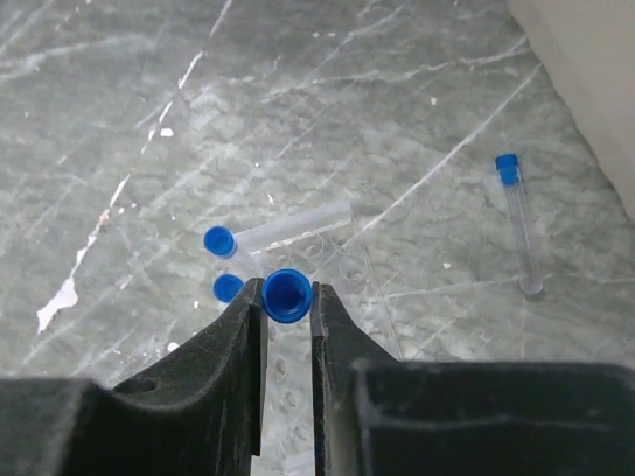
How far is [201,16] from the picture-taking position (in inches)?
14.09

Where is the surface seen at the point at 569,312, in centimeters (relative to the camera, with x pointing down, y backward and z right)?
(4.3, -29.3, 14.6)

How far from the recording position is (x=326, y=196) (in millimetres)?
321

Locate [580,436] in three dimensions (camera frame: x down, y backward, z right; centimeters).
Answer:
(1.3, -3.2, 1.7)

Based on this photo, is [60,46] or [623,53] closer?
[623,53]

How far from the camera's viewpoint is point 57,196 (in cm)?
33.6

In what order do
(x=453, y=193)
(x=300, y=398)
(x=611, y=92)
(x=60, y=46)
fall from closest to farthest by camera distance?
(x=611, y=92)
(x=300, y=398)
(x=453, y=193)
(x=60, y=46)

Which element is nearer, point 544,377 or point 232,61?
point 544,377

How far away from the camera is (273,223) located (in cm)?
31.9

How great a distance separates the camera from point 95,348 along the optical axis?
31.1 cm

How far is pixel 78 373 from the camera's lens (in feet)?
1.012

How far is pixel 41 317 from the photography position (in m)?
0.318

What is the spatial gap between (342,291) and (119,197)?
159 millimetres

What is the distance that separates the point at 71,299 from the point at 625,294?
335 mm

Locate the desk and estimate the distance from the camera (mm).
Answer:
(159, 96), 346 mm

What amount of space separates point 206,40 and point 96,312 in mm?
199

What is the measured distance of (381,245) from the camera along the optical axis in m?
0.311

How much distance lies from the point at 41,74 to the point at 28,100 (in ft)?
0.072
